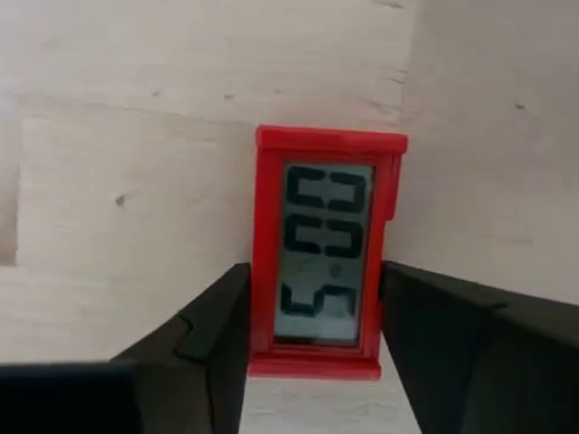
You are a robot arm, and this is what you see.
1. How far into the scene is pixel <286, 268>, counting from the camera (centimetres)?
Approx. 9.6 centimetres
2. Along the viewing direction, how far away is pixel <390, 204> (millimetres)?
Approx. 93 millimetres
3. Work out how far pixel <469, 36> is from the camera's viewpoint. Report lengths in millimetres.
Approx. 99 millimetres
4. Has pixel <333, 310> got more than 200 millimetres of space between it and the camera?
No
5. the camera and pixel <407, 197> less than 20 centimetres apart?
Yes
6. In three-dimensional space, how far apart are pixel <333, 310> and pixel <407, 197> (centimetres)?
Approx. 3.6 centimetres
